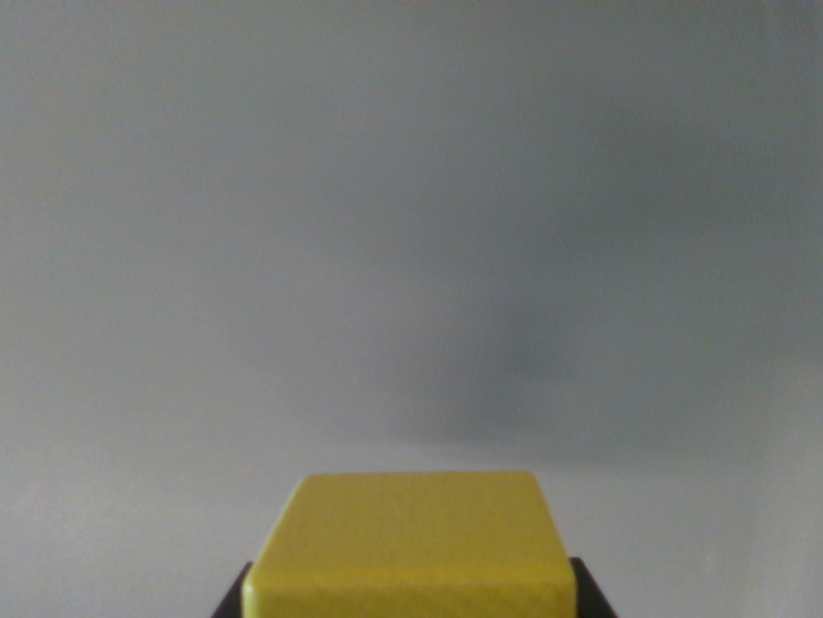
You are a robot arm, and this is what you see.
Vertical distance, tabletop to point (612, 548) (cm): 0.0
